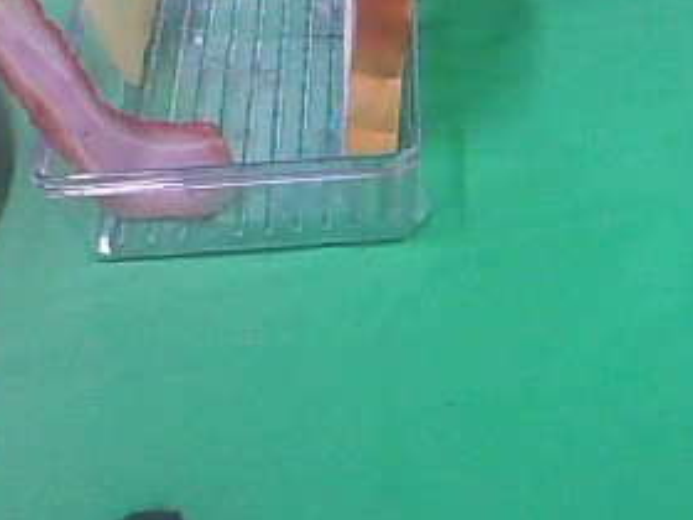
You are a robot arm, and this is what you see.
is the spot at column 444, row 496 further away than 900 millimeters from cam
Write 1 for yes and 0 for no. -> 0
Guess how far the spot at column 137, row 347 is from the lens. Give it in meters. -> 0.446 meters or so.
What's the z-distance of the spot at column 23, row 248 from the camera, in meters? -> Maybe 0.481 meters.
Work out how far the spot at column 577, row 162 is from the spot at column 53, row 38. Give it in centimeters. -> It comes to 19.6 centimeters.
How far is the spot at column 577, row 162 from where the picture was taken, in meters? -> Roughly 0.475 meters.
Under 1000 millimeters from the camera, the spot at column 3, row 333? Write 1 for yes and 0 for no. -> 1
